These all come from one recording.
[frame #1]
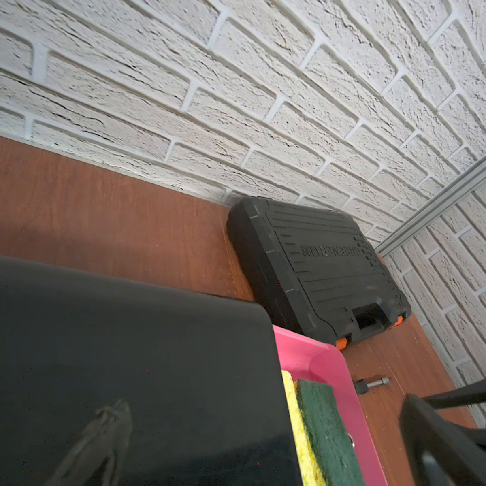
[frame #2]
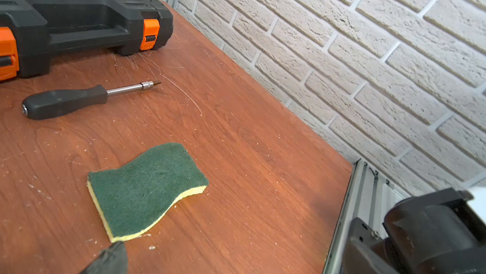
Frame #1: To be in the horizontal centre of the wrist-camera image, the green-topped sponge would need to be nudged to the left.
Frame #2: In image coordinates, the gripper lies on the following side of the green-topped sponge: right.
